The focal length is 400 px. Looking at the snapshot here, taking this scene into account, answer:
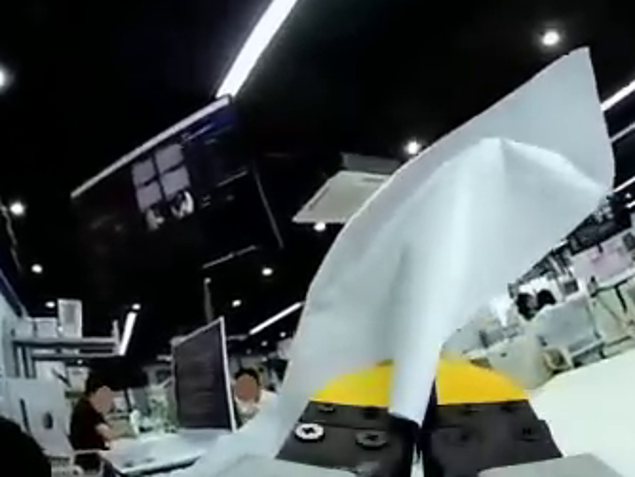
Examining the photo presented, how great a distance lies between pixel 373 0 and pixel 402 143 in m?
1.645

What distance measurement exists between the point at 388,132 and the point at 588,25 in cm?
201.9

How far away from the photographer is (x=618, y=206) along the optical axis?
245.0 centimetres

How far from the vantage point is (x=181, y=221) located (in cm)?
89.5

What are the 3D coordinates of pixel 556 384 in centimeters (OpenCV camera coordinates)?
(62.1, 43.2, 91.0)

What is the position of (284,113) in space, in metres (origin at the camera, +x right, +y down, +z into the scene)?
(-0.283, -0.959, 3.016)

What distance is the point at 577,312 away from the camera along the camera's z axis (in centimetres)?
304.6

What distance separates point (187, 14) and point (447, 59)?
6.312 feet

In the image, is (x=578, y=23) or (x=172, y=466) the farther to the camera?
(x=578, y=23)

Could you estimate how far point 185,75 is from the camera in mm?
2449

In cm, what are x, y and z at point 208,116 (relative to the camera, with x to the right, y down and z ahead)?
(-25.6, -26.1, 85.2)

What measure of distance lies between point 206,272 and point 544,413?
0.801 m

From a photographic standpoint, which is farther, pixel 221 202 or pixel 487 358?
pixel 487 358

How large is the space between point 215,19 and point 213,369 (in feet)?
6.783

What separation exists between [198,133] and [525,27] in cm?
273.1

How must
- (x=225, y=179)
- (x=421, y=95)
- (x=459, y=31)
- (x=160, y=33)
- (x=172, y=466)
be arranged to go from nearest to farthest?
(x=172, y=466) < (x=225, y=179) < (x=160, y=33) < (x=459, y=31) < (x=421, y=95)

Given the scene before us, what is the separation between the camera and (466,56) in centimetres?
267.0

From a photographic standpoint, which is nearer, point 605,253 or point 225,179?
point 225,179

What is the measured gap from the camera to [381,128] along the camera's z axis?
3.370 metres

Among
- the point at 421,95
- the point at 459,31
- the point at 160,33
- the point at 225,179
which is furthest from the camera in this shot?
the point at 421,95

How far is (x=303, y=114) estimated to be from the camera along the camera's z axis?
306.3 cm

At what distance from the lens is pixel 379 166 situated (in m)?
3.488

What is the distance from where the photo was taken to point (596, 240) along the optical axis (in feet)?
8.261
